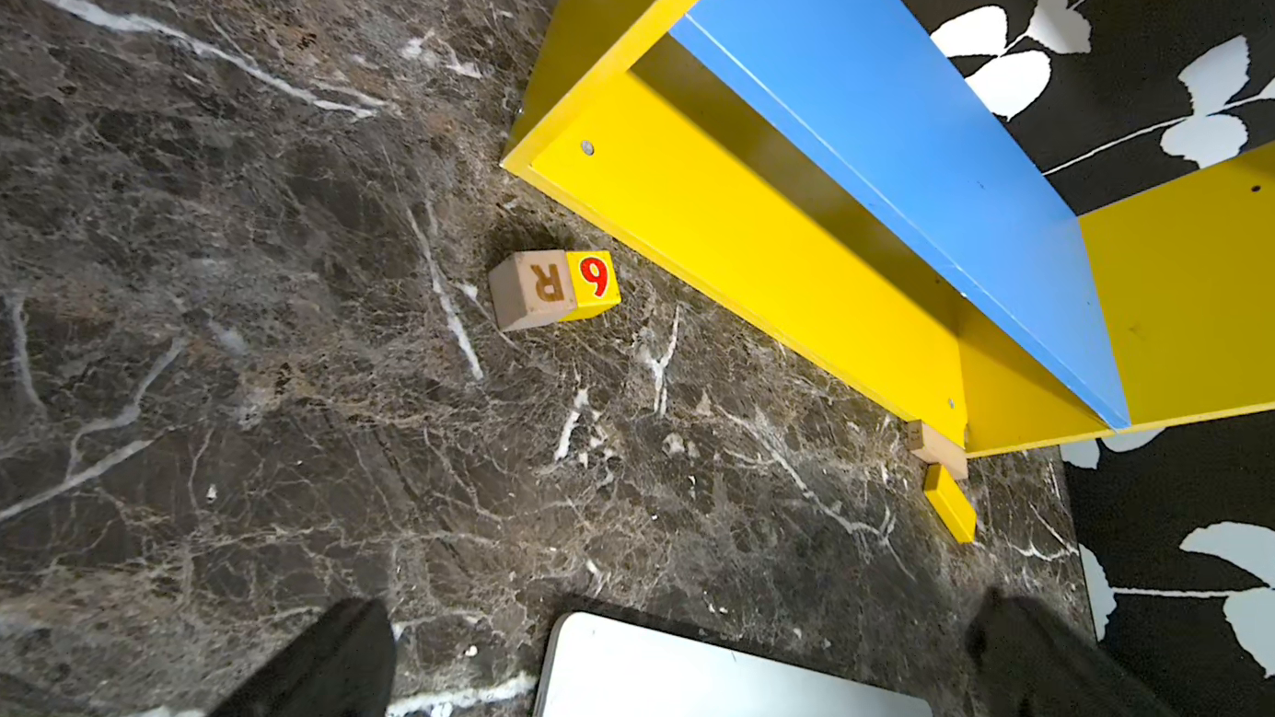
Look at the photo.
**gripper aperture needed for the wooden block near column 529, row 280, in cm?**
About 3.8 cm.

